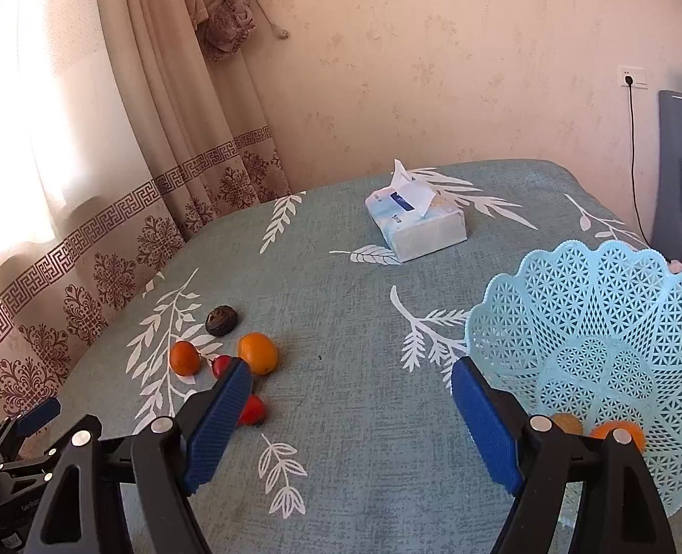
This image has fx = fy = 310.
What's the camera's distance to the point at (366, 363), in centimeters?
25.6 centimeters
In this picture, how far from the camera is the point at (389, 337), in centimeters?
27.3 centimeters
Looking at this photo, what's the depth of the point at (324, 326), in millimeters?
310 millimeters
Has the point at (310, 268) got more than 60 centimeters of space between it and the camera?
no
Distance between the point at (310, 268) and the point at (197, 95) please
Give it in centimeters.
68.1 centimeters
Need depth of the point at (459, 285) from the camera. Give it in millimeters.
294 millimeters
